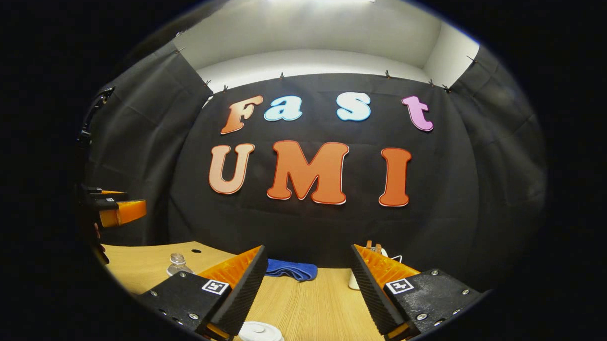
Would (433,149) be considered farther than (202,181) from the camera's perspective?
No

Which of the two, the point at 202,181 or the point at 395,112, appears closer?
the point at 395,112

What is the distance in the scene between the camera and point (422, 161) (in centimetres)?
59.6

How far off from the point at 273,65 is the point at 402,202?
1.495 m

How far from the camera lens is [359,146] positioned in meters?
0.695

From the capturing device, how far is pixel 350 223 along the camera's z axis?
0.636 m

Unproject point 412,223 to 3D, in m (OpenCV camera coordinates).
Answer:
(0.496, 0.266, 0.557)

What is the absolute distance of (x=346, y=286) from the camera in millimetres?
432

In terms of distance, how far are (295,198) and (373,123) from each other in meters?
0.568

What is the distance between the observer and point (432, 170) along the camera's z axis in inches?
22.47

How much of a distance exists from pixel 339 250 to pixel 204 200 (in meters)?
0.781

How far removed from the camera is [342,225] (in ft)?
2.104

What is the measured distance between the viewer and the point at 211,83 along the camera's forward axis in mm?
1219

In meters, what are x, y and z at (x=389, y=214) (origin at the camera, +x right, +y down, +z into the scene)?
(0.380, 0.218, 0.600)

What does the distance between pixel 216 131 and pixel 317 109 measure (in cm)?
67.6

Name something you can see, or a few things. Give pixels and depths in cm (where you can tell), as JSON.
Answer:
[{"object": "white round lid-like disc", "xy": [261, 334]}, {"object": "bottle", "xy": [177, 265]}, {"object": "blue cloth", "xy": [292, 269], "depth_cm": 52.8}]

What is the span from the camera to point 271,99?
91.8cm
